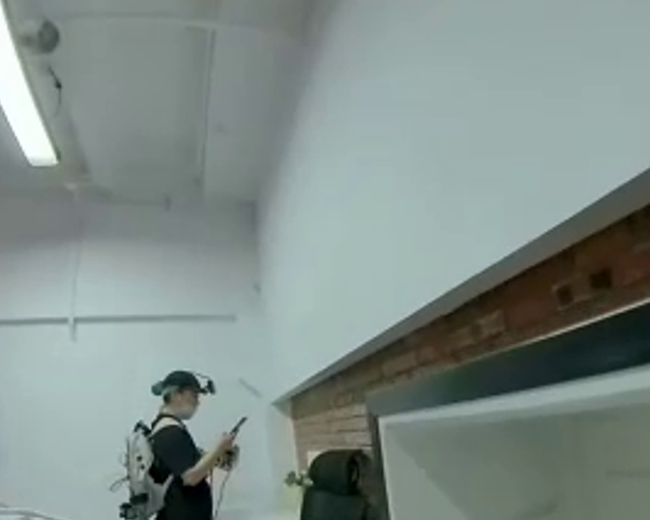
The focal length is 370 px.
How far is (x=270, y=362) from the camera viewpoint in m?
2.514

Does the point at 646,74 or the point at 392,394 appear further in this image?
the point at 646,74

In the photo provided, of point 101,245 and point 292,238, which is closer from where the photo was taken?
point 292,238

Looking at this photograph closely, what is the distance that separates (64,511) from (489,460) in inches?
114.57

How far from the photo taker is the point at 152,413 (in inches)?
93.24

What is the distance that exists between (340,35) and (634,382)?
1538 millimetres

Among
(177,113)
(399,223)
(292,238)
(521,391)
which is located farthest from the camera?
(177,113)

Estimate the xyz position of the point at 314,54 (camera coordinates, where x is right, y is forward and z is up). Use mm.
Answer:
(-60, 1678, 946)

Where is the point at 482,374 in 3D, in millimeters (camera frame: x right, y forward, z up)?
(80, 170, -56)

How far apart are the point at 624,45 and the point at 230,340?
9.094 feet

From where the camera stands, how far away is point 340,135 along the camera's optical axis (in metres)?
1.303

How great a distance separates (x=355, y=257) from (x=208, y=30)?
1531 millimetres

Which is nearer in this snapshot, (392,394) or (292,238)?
(392,394)

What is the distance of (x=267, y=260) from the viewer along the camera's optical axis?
260.9 centimetres

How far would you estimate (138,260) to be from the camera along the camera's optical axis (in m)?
2.813

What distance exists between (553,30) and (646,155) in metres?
0.259

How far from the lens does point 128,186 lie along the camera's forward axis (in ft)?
9.862

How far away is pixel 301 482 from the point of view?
210.3 centimetres

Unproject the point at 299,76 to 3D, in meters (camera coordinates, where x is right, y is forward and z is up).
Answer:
(-0.139, 1.910, 0.950)

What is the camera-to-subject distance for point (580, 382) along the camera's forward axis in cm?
11.4

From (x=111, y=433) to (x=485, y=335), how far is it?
101.64 inches

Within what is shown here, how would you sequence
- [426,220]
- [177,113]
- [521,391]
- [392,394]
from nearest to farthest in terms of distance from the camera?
1. [521,391]
2. [392,394]
3. [426,220]
4. [177,113]

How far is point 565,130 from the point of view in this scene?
0.452 metres
